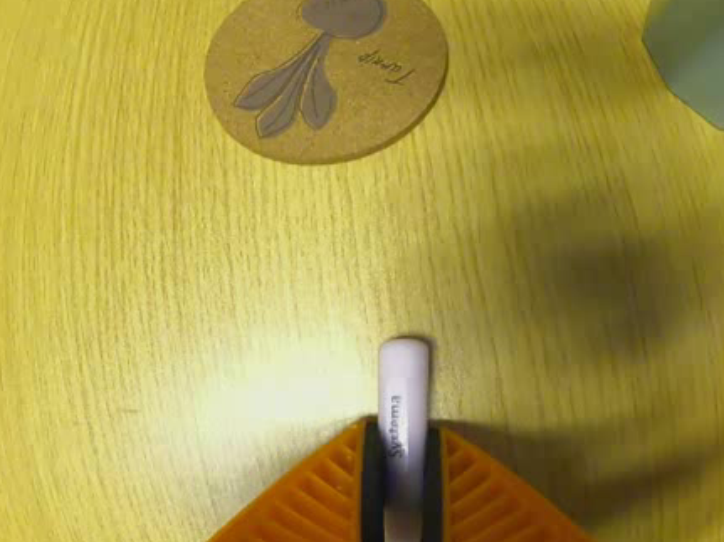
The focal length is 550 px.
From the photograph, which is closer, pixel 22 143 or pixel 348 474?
pixel 348 474

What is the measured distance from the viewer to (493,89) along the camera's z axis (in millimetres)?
158

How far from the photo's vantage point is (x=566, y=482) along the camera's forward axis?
14.6 cm

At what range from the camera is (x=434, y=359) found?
0.152 m

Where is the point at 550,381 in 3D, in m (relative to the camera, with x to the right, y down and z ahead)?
(0.055, 0.038, 0.150)

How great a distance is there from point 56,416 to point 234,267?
0.088 meters

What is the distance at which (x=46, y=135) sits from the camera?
163mm

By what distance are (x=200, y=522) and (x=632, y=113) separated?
208 mm

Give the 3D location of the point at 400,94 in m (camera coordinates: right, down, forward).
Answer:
(0.011, -0.061, 0.156)

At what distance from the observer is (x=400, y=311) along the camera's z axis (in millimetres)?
154

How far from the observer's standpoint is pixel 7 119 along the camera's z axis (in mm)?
165

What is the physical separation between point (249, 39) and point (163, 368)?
0.405 ft

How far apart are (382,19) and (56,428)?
192 millimetres

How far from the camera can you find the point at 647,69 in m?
0.159

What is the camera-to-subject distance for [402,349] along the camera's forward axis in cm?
14.5

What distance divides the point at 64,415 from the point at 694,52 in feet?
0.810

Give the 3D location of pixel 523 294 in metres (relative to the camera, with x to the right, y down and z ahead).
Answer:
(0.047, 0.008, 0.153)

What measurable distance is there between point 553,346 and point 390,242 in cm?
6.0

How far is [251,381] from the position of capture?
0.503 feet
